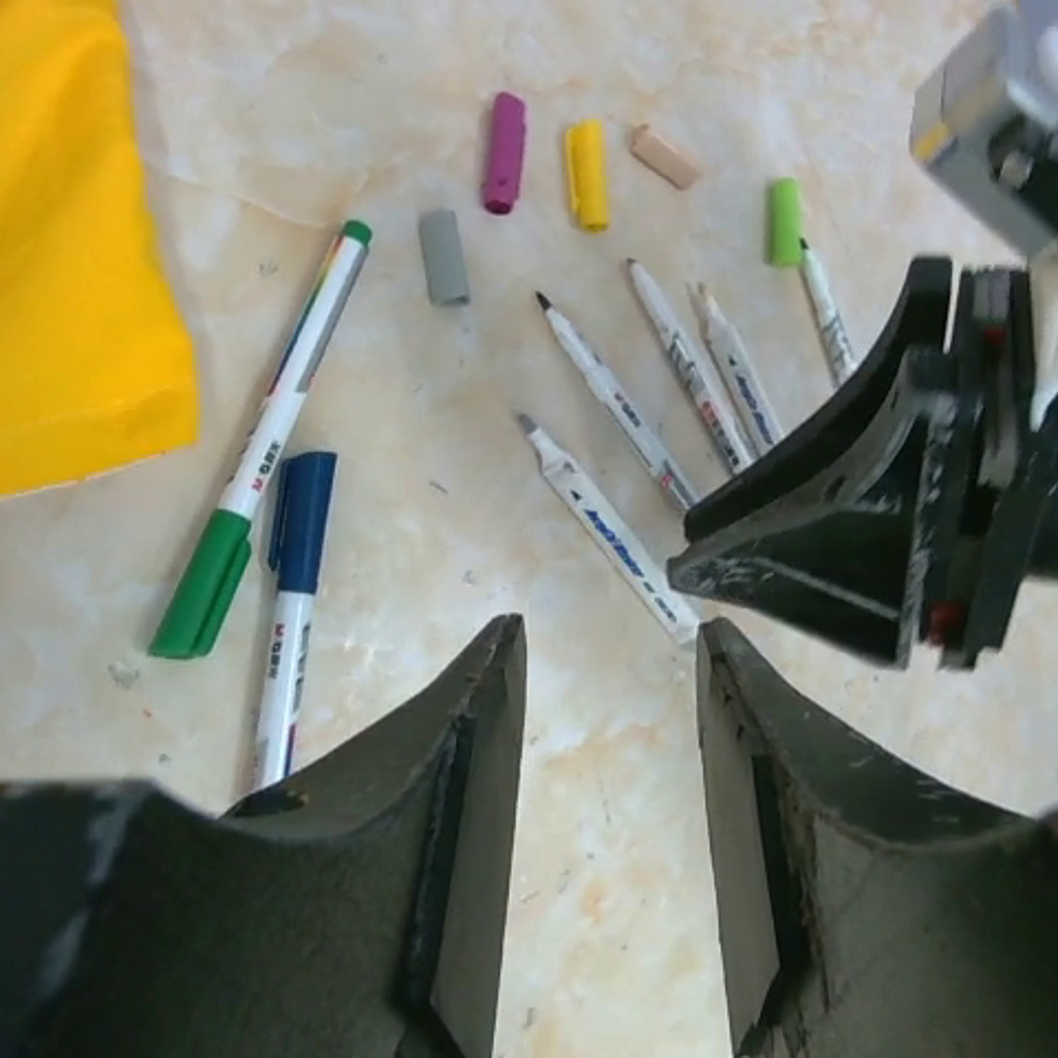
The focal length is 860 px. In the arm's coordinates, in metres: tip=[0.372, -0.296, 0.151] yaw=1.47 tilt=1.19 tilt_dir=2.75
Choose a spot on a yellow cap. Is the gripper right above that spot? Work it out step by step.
Yellow cap: at (585, 137)
Spot straight below the gripper: (357, 675)
Error right in the image: about 0.067 m
Error up in the image: about 0.201 m
Image right, in the arm's axes = (cos(yaw), sin(yaw)) = (cos(1.47), sin(1.47)) = (0.101, 0.995)
Image up, in the arm's axes = (-sin(yaw), cos(yaw)) = (-0.995, 0.101)
Move = error right * image right + error up * image up = 0.067 * (0.101, 0.995) + 0.201 * (-0.995, 0.101) = (-0.193, 0.087) m
Target = tip + move = (0.372, -0.296) + (-0.193, 0.087) = (0.179, -0.209) m
Distance to move = sqrt((-0.193)^2 + 0.087^2) = 0.212 m
Lined up (within 0.02 m)? 0.212 >= 0.02, so no
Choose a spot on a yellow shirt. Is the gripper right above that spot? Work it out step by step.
Yellow shirt: at (40, 342)
Spot straight below the gripper: (357, 675)
Error right in the image: about -0.091 m
Error up in the image: about 0.071 m
Image right, in the arm's axes = (cos(yaw), sin(yaw)) = (cos(1.47), sin(1.47)) = (0.101, 0.995)
Image up, in the arm's axes = (-sin(yaw), cos(yaw)) = (-0.995, 0.101)
Move = error right * image right + error up * image up = -0.091 * (0.101, 0.995) + 0.071 * (-0.995, 0.101) = (-0.080, -0.083) m
Target = tip + move = (0.372, -0.296) + (-0.080, -0.083) = (0.292, -0.379) m
Distance to move = sqrt((-0.080)^2 + (-0.083)^2) = 0.115 m
Lined up (within 0.02 m)? 0.115 >= 0.02, so no
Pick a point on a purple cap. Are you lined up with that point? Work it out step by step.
Purple cap: at (505, 122)
Spot straight below the gripper: (357, 675)
Error right in the image: about 0.033 m
Error up in the image: about 0.192 m
Image right, in the arm's axes = (cos(yaw), sin(yaw)) = (cos(1.47), sin(1.47)) = (0.101, 0.995)
Image up, in the arm's axes = (-sin(yaw), cos(yaw)) = (-0.995, 0.101)
Move = error right * image right + error up * image up = 0.033 * (0.101, 0.995) + 0.192 * (-0.995, 0.101) = (-0.188, 0.052) m
Target = tip + move = (0.372, -0.296) + (-0.188, 0.052) = (0.184, -0.244) m
Distance to move = sqrt((-0.188)^2 + 0.052^2) = 0.195 m
Lined up (within 0.02 m)? 0.195 >= 0.02, so no
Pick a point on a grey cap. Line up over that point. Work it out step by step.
Grey cap: at (437, 230)
Spot straight below the gripper: (357, 675)
Error right in the image: about 0.012 m
Error up in the image: about 0.145 m
Image right, in the arm's axes = (cos(yaw), sin(yaw)) = (cos(1.47), sin(1.47)) = (0.101, 0.995)
Image up, in the arm's axes = (-sin(yaw), cos(yaw)) = (-0.995, 0.101)
Move = error right * image right + error up * image up = 0.012 * (0.101, 0.995) + 0.145 * (-0.995, 0.101) = (-0.143, 0.027) m
Target = tip + move = (0.372, -0.296) + (-0.143, 0.027) = (0.229, -0.269) m
Distance to move = sqrt((-0.143)^2 + 0.027^2) = 0.146 m
Lined up to begin with (within 0.02 m)? 0.146 >= 0.02, so no
